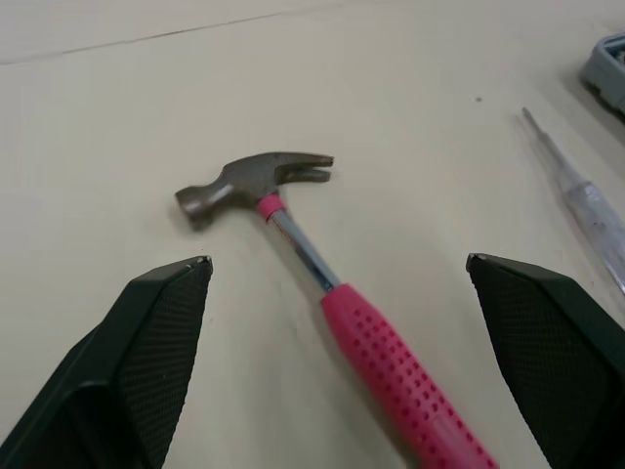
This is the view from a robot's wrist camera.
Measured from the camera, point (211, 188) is 17.6 centimetres away.
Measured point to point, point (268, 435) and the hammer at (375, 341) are 5.1 centimetres apart.
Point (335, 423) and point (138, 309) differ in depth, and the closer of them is point (138, 309).
